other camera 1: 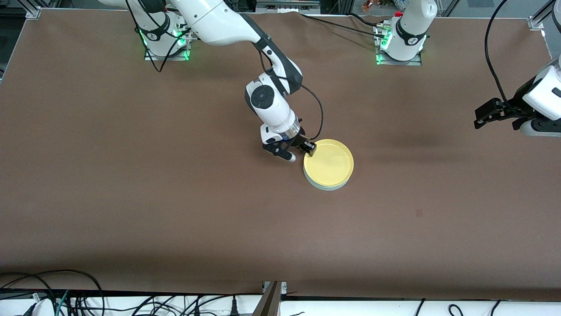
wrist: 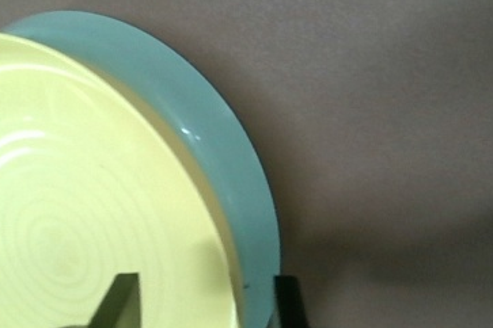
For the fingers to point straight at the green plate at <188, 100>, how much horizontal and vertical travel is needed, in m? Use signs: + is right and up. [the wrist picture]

(-0.009, 0.061)

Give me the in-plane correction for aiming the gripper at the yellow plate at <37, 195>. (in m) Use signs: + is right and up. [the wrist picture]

(-0.077, 0.019)

